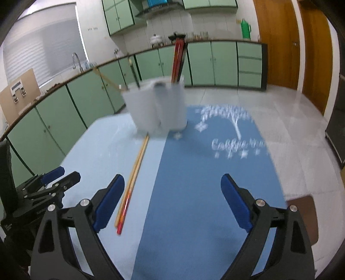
Depth to the point at [205, 115], please. Roughly is fine.
Answer: 363 millimetres
Estimate the camera's range to the point at [254, 52]. Roughly is fine.
Answer: 1251 millimetres
Between the point at [108, 143] and the table at pixel [205, 194], which is at greater depth?
Answer: the point at [108, 143]
Tell me the depth offset from the point at [257, 189] to the point at [223, 89]. Roughly is fine.
Answer: 1627 millimetres
670 millimetres — is the point at [76, 84] closer than that to the camera? Answer yes or no.
Answer: no
Please estimate how far the table at pixel [205, 194] lies from the point at [76, 84]. Roughly is fine.
Answer: 1625 millimetres
